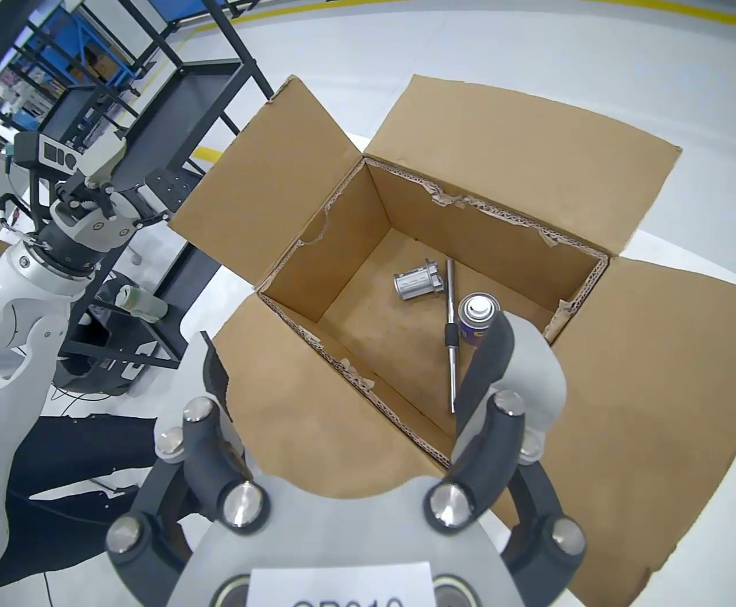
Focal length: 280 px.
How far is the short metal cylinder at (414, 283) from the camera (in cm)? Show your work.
Real size ≈ 6.8 cm
Edges: (396, 290), (439, 275)
Apparent size = √((439 - 396)² + (290 - 275)²) = 46 px
Distance = focal length · real size / apparent size = 280 · 6.8 / 46 = 41.4 cm
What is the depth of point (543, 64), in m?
1.255
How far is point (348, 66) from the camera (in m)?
1.714
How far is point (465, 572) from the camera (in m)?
0.050
